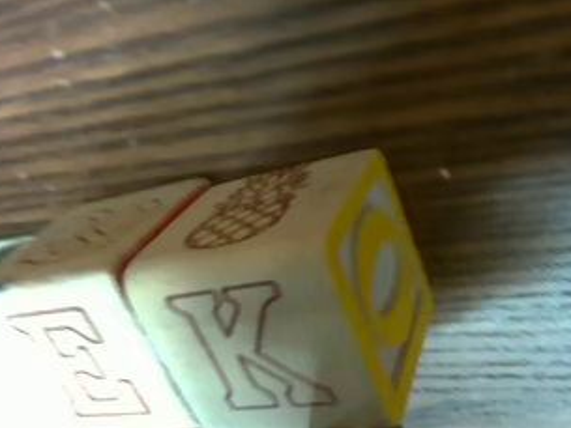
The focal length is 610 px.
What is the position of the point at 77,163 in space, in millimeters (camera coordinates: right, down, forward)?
(-37, -9, 115)

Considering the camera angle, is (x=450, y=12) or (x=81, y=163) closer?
(x=450, y=12)

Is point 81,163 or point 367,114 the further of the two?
point 81,163

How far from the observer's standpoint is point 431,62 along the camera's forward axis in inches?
3.27

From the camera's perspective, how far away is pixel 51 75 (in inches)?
4.23

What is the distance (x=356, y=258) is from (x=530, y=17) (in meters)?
0.038

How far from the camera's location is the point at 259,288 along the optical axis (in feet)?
0.241

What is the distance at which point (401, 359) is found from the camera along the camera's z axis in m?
0.083

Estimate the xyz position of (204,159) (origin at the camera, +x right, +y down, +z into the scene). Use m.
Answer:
(-0.013, -0.009, 0.104)

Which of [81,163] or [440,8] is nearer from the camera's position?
[440,8]

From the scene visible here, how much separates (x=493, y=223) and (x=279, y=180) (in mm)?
34

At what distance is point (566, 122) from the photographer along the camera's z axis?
0.080 meters

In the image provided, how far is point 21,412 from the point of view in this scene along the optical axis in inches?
4.06

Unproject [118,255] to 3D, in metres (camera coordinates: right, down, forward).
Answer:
(-0.022, 0.006, 0.084)

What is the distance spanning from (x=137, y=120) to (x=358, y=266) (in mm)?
50

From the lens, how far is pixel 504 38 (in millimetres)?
78

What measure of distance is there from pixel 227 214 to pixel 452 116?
0.115 ft

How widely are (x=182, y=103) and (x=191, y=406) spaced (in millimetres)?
47

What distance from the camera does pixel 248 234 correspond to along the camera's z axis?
3.05 inches

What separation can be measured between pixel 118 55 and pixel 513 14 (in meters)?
0.061

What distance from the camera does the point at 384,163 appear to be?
93 millimetres
